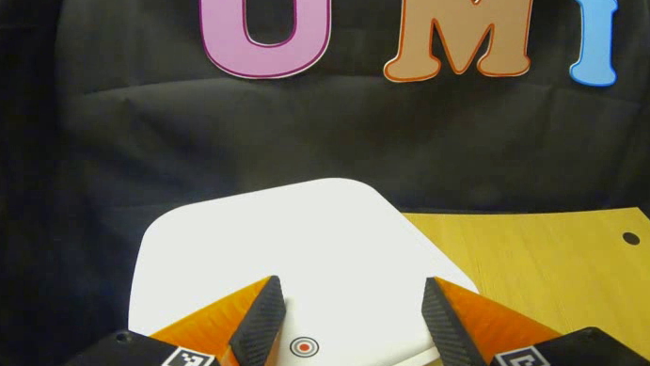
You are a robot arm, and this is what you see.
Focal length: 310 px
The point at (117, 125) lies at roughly 61 centimeters from the camera.
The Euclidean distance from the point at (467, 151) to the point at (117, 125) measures 84 centimeters.
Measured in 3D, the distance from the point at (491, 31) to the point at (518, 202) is 48 centimeters.
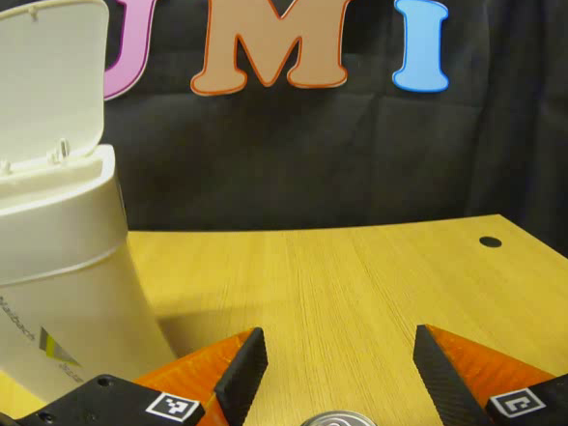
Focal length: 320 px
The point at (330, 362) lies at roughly 31 centimeters from the camera.
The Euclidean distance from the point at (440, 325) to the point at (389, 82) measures 55 centimeters.
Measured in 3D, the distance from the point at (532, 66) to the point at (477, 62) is 17 centimeters.
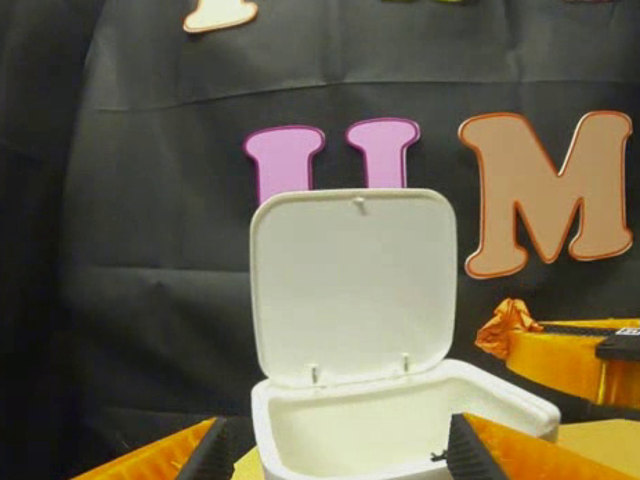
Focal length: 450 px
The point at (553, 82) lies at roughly 64 centimeters from the camera.
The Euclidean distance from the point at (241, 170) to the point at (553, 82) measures 60 centimeters.
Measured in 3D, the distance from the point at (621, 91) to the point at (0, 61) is 113 centimeters.
